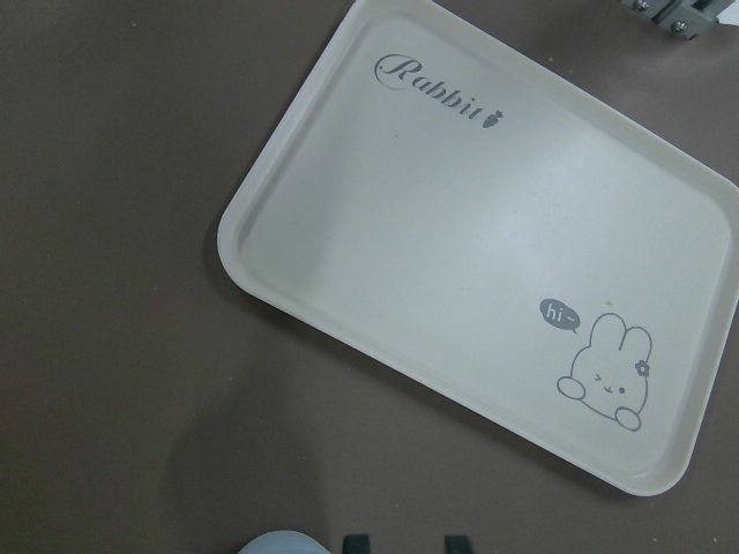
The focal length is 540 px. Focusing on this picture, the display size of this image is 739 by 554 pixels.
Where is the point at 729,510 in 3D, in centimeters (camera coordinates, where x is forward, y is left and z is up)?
(32.9, -22.2, -14.3)

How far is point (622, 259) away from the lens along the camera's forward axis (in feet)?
1.137

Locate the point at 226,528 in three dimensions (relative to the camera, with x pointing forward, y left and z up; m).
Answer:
(0.272, 0.072, -0.126)

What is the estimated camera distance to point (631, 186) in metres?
0.359

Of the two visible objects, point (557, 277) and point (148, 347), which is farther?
point (557, 277)

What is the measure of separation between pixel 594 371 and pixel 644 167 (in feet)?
0.476

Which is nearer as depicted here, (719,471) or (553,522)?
(553,522)

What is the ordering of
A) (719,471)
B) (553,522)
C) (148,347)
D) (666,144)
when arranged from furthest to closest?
(666,144)
(719,471)
(553,522)
(148,347)

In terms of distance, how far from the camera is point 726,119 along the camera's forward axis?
1.268 feet

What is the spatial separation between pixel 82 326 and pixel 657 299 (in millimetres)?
341

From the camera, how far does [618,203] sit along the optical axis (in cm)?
35.4

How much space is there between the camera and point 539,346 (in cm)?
32.4

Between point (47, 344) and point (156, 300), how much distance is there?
5.6cm

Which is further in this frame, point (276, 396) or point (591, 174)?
point (591, 174)

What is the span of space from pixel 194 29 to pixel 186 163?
8.5cm

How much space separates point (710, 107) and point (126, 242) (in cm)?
40.2

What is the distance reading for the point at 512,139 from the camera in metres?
0.347

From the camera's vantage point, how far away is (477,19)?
1.183 ft

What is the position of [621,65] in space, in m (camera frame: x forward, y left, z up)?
(0.376, -0.177, 0.151)

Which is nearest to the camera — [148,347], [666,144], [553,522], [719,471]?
[148,347]

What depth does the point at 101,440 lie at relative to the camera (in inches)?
10.54

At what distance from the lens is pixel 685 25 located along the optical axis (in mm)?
382

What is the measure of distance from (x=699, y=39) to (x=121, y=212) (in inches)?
16.40
